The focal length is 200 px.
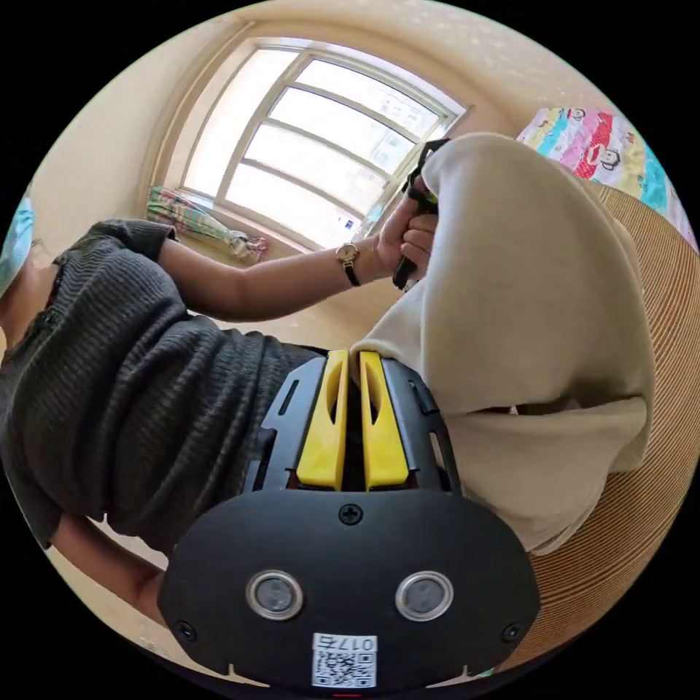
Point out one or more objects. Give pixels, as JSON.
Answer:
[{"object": "large window", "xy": [321, 138]}]

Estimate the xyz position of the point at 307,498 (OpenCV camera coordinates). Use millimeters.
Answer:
(-12, 38, 48)

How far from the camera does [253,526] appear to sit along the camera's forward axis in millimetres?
40

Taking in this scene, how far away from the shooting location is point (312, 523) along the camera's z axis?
1.66 inches

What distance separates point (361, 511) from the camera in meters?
0.05

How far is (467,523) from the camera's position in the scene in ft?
0.13

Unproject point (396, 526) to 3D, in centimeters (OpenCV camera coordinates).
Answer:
(1.1, 4.2, 4.1)

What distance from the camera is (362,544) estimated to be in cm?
3.8

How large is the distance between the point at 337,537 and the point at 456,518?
3.2cm

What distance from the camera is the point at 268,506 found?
4.5 cm

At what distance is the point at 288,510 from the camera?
0.146 ft

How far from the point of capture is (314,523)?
42mm

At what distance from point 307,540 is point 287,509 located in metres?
0.01
